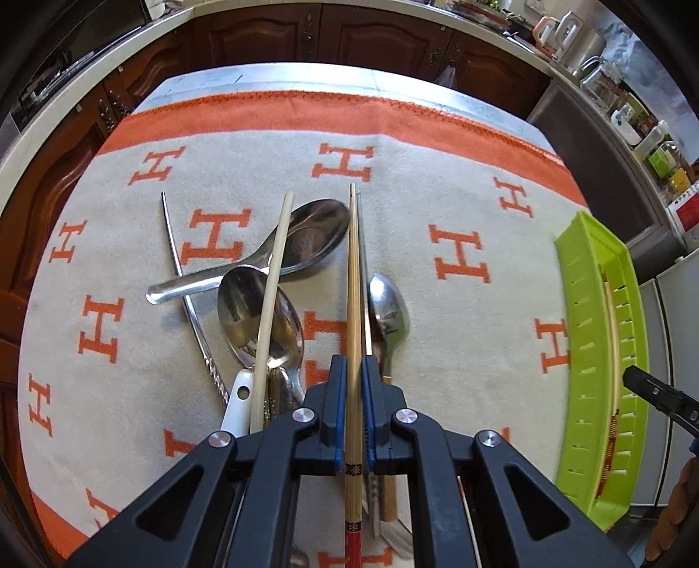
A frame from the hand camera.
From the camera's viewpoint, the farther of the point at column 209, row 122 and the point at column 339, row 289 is the point at column 209, row 122.
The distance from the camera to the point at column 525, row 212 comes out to two hundred eighteen millimetres.
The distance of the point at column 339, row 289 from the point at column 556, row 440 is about two hundred nine millimetres.
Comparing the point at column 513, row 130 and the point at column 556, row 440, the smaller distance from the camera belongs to the point at column 556, row 440.
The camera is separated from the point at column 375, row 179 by one hundred ninety-seven millimetres.
